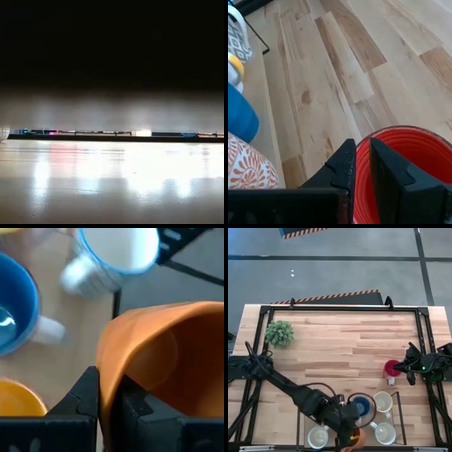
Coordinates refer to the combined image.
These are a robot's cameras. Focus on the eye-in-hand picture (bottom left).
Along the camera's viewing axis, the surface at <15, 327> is 23.8 centimeters out.
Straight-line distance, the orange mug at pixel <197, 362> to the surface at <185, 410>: 3.4 centimeters.
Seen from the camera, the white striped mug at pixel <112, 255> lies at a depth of 20.0 centimeters.
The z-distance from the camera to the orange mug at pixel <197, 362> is 14.8 centimeters.
